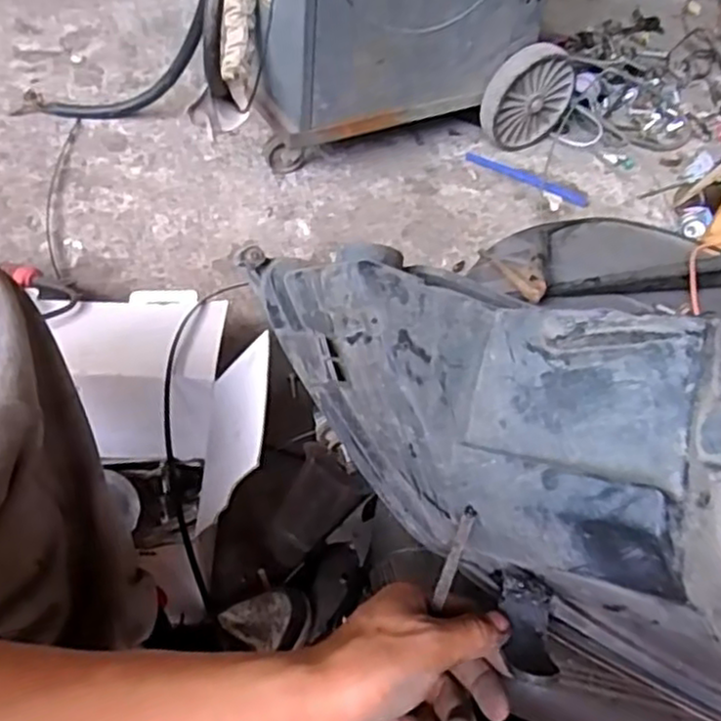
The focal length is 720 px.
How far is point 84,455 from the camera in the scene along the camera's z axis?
0.533 metres

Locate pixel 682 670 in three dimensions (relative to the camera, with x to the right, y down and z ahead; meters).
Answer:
(0.175, 0.168, 0.389)

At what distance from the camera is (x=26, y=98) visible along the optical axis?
4.333 feet

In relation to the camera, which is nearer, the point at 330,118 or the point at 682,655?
the point at 682,655

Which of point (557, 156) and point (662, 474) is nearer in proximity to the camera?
point (662, 474)

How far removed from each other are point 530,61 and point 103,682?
1197 mm

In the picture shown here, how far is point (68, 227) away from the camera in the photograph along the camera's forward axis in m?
1.119

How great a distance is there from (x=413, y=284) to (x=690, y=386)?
0.147 meters

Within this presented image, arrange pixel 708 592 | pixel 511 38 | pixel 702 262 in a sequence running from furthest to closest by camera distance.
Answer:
1. pixel 511 38
2. pixel 702 262
3. pixel 708 592

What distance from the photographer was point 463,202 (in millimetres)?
1251

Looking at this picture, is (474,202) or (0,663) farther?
(474,202)

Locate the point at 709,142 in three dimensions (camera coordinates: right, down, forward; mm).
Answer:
(689, -431, 1415)

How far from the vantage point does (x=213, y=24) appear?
0.906 meters

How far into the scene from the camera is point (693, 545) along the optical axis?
0.316 m

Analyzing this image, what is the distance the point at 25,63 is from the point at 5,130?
10.65 inches

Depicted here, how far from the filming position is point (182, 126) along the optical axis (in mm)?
1332

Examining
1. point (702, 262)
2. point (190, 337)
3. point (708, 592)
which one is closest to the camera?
point (708, 592)

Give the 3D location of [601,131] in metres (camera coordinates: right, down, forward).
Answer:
(0.467, -0.444, 1.390)

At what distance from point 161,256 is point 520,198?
631 millimetres

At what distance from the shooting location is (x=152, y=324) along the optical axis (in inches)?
32.00

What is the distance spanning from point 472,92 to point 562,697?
106.2 centimetres

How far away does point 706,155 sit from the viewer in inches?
53.71

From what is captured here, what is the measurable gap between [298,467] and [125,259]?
459mm
